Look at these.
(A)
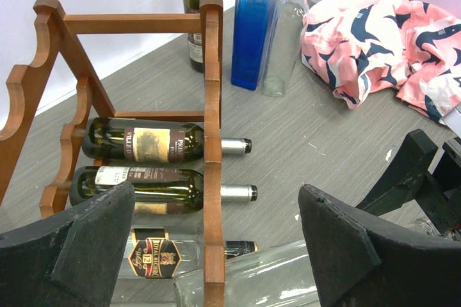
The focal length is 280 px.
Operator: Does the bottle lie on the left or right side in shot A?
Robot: left
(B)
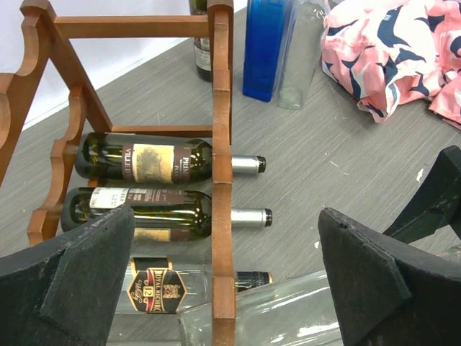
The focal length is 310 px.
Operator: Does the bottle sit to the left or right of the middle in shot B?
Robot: left
